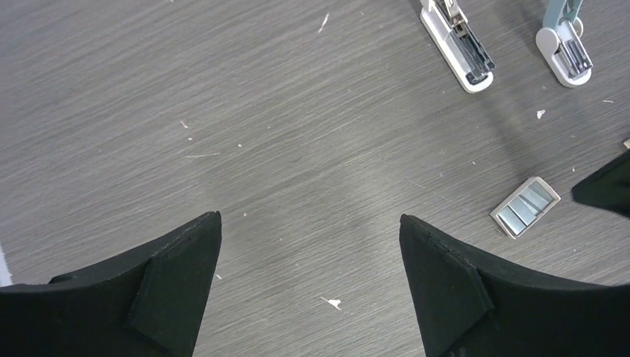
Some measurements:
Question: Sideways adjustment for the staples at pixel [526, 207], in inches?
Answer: right by 8.1 inches

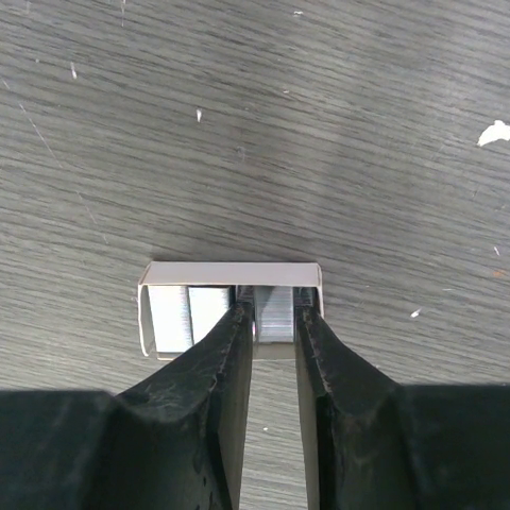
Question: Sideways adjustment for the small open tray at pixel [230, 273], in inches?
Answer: left by 0.5 inches

